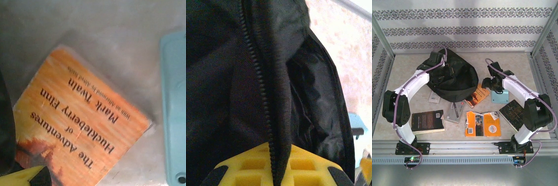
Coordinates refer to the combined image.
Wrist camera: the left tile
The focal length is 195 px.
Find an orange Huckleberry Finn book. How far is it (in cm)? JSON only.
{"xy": [79, 129], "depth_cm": 17.5}
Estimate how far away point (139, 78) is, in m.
0.18
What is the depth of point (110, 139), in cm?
17.3
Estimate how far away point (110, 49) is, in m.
0.18
